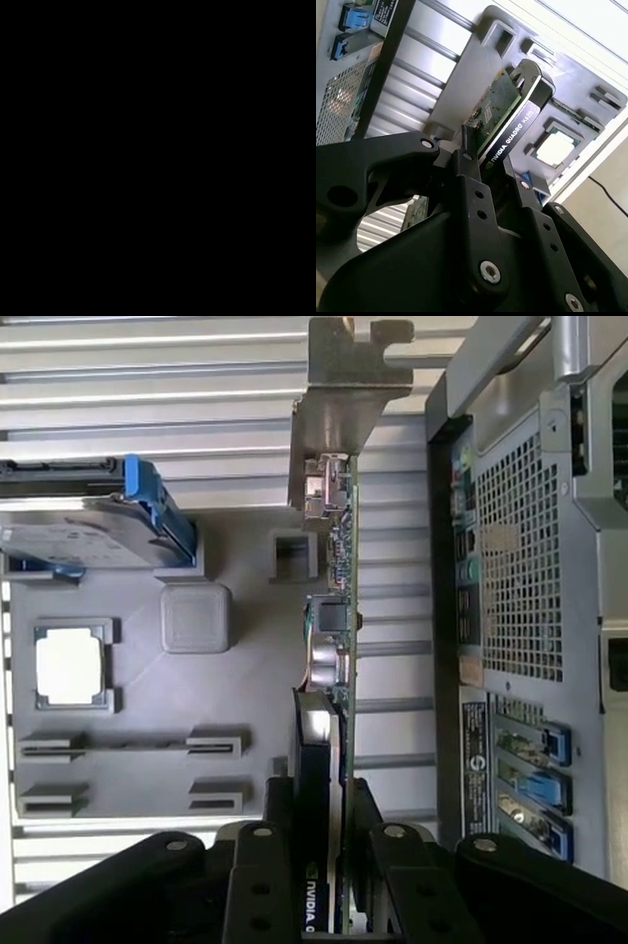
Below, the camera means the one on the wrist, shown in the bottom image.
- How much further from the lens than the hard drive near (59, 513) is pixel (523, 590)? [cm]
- About 4.7 cm
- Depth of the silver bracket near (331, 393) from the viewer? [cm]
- About 12.5 cm
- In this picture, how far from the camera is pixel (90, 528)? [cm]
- About 23.3 cm
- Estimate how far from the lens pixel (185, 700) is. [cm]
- About 34.7 cm
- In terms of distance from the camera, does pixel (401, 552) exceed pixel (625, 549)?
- Yes
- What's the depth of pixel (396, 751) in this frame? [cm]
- About 36.3 cm
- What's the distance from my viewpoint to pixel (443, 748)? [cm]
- About 34.7 cm
